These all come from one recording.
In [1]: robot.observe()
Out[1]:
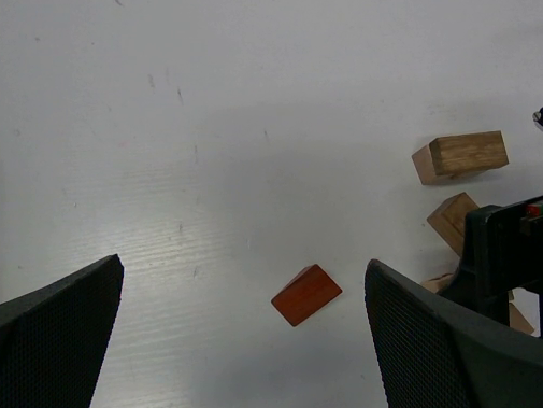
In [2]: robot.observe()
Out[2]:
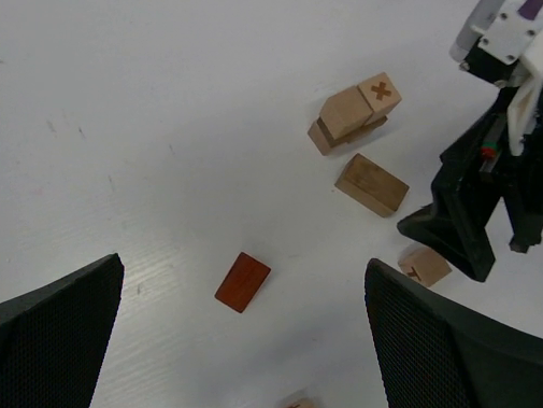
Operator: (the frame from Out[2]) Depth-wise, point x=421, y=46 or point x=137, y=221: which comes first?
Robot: point x=137, y=221
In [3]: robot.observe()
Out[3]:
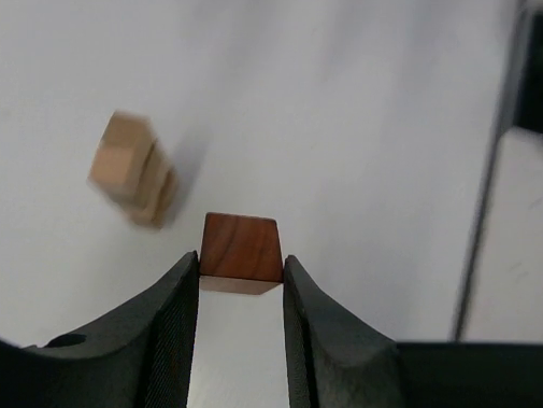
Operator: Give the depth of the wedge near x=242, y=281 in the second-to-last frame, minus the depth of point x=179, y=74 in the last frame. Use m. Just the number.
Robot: -0.144
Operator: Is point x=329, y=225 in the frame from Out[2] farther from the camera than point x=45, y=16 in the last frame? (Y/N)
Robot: N.
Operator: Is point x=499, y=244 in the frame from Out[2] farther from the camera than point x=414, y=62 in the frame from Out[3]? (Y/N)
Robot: N.
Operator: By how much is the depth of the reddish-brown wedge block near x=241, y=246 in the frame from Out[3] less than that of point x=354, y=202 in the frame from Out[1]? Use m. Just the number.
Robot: 0.223
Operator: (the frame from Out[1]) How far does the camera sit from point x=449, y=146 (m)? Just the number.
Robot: 0.352
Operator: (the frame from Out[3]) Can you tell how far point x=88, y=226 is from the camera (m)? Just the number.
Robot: 0.435
